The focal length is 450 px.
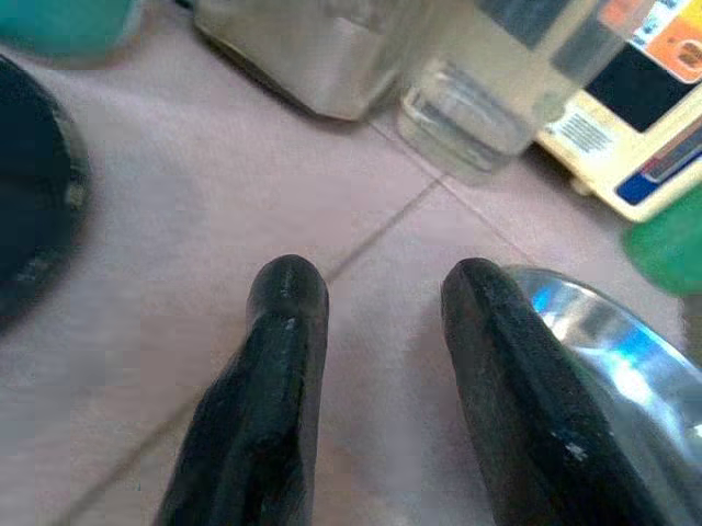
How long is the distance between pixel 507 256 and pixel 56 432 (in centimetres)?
22.2

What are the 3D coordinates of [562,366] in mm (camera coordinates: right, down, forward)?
(30, 15, 63)

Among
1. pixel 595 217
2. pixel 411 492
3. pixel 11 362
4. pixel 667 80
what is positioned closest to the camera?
pixel 11 362

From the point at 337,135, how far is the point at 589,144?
0.564 feet

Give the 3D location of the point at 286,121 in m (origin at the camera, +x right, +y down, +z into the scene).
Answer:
(-0.036, -0.077, 0.236)

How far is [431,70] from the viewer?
25.3cm

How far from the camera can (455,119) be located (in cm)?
26.3

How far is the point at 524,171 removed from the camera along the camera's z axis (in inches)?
12.61

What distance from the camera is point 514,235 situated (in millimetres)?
271

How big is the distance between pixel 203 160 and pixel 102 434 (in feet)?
0.39

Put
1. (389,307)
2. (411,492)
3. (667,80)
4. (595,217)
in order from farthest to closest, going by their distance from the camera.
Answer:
(595,217), (667,80), (389,307), (411,492)

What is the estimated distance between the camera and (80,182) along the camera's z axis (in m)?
0.14

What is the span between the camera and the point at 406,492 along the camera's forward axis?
0.14 metres

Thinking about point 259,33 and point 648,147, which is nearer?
point 259,33

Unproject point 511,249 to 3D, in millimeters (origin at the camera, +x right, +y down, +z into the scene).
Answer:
(93, -9, 260)

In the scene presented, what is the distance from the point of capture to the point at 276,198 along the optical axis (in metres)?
0.20

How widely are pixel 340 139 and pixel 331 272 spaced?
9.5 cm

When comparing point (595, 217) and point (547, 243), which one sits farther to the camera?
point (595, 217)

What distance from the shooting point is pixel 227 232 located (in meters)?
0.18

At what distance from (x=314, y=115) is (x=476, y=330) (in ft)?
0.66

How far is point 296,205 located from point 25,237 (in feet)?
0.34

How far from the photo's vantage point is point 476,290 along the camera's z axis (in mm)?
83

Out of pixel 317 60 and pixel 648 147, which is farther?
pixel 648 147
